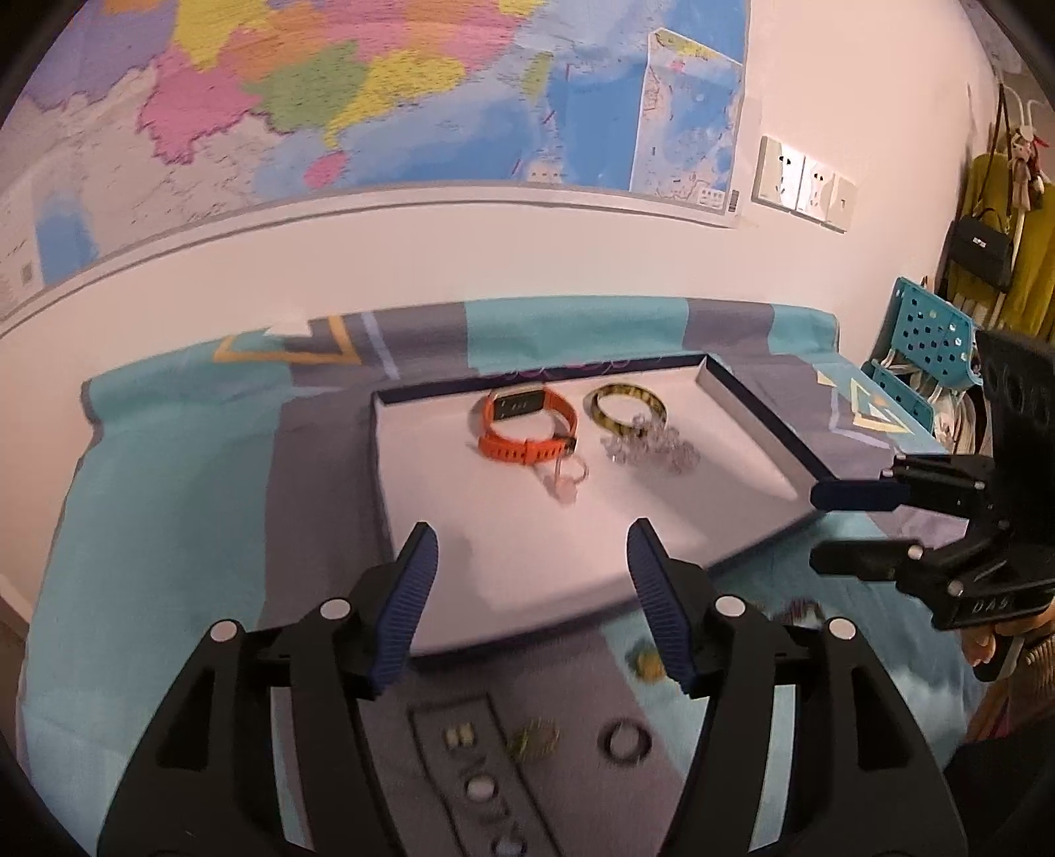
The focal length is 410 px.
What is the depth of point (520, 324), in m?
0.369
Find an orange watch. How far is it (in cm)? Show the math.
Position in the image: (500, 406)
Endpoints: (483, 423), (576, 428)
Size in the image = √((576 - 483)² + (428 - 423)²) = 93 px
Physical size ≈ 6.6 cm
Depth = focal length × physical size / size in the image = 410 × 6.6 / 93 = 29.1 cm
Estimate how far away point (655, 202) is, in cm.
35.2
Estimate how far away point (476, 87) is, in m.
0.238
